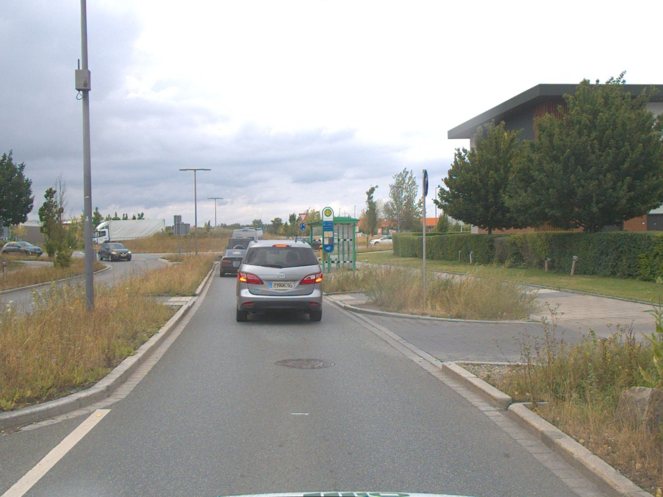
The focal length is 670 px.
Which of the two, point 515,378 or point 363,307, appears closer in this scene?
point 515,378

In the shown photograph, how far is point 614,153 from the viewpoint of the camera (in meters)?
21.7

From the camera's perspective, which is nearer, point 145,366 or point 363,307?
point 145,366

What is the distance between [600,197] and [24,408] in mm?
19667

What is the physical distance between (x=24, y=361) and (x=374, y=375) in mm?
3776

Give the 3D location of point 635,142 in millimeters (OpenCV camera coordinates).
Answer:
(9658, -3207, 21414)

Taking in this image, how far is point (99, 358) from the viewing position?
7487 mm

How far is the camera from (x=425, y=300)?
15.2m

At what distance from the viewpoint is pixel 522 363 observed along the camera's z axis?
776 centimetres

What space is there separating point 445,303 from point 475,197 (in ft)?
59.2

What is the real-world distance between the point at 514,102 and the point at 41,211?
130 feet

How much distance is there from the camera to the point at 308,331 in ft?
39.3

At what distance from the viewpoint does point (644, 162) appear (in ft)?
72.0

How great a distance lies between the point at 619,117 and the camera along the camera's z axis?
22.3 metres

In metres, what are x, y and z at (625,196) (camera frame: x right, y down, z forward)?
(9.35, -1.56, 21.44)

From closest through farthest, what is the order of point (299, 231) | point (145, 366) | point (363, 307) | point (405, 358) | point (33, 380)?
point (33, 380), point (145, 366), point (405, 358), point (363, 307), point (299, 231)

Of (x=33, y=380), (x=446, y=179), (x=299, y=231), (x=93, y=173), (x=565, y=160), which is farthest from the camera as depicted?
(x=299, y=231)

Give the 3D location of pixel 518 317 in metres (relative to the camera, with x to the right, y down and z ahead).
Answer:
(3.64, 1.28, 13.12)

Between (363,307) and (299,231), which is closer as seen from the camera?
(363,307)

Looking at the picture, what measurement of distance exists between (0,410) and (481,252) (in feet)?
95.6

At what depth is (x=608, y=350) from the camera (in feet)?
23.0

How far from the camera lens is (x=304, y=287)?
12801 mm

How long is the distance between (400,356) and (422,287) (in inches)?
264
